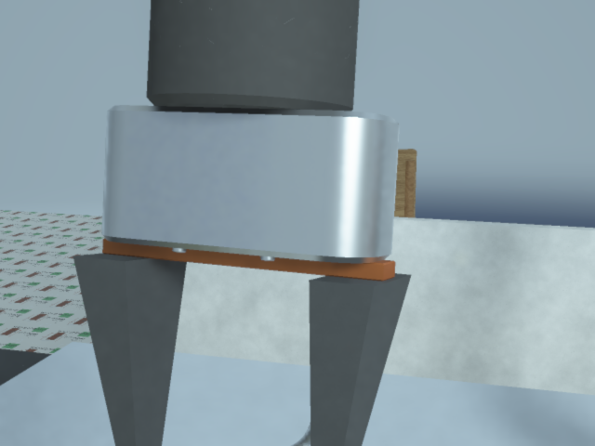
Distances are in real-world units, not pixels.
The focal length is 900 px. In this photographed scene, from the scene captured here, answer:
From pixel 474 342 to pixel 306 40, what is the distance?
3.836 feet

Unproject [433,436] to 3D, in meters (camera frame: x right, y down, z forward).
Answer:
(0.153, 0.240, 1.011)

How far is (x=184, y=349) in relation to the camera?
60.64 inches

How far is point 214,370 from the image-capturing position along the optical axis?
121.3 centimetres

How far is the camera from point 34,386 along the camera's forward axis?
1.16 m

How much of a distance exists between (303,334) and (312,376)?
3.889 feet

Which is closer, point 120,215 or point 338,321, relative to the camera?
point 338,321

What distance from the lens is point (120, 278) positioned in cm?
31.8

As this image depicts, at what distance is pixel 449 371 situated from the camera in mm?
1418

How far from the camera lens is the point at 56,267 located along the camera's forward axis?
15.268 feet

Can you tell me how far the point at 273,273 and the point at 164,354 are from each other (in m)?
1.12

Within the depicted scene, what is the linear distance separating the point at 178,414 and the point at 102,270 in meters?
0.78

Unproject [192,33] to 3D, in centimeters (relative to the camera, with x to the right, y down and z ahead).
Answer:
(-3.3, -6.1, 28.7)

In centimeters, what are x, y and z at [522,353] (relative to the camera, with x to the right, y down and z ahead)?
(34.7, 20.1, 138.0)

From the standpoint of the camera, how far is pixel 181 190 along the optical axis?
1.009 feet

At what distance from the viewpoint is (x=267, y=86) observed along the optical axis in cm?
28.4

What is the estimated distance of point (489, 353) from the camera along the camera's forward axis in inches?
54.92

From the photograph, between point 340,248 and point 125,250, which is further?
point 125,250

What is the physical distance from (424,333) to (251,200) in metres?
1.16

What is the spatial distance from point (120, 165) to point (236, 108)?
4.9 centimetres

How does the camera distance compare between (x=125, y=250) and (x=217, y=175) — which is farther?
(x=125, y=250)
